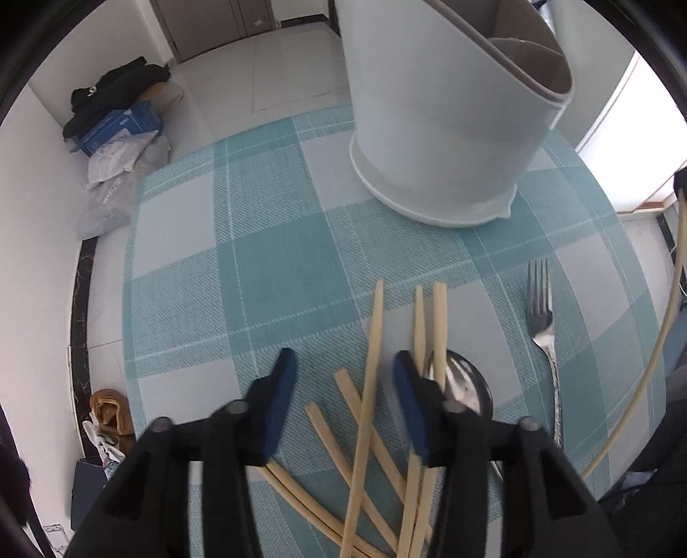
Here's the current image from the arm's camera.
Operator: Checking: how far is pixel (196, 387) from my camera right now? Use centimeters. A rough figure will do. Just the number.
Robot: 12
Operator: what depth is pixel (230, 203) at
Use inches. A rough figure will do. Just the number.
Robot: 6
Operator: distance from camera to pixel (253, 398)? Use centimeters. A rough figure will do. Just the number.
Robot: 8
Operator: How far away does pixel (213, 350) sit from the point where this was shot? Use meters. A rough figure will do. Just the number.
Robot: 0.13
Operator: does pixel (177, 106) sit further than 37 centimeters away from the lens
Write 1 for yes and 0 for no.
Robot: 1
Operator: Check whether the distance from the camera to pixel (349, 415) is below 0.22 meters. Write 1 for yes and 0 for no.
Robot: 1
